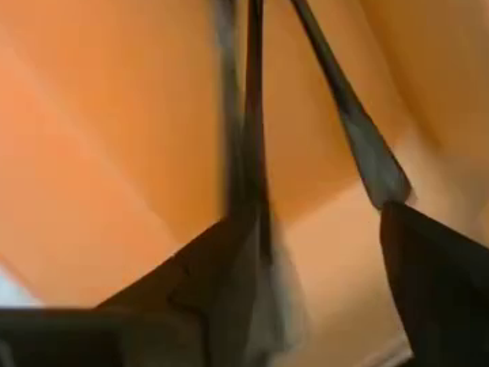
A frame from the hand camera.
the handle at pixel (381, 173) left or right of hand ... right
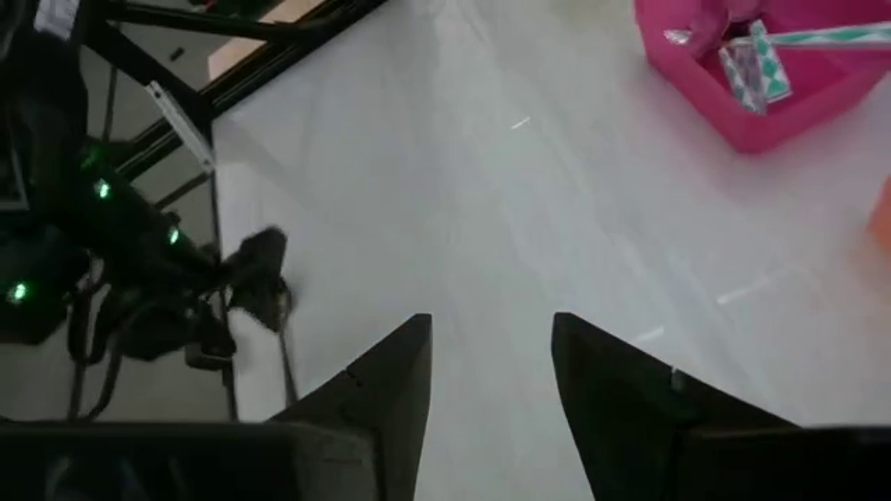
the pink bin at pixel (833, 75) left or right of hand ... right
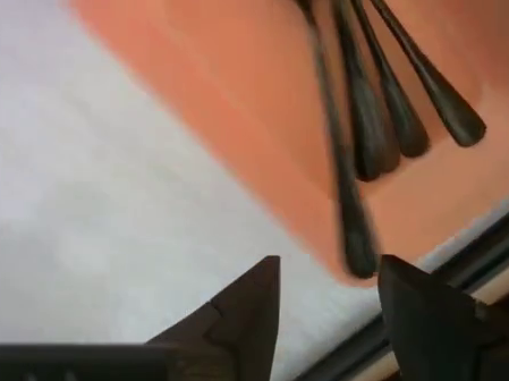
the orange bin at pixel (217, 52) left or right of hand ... left
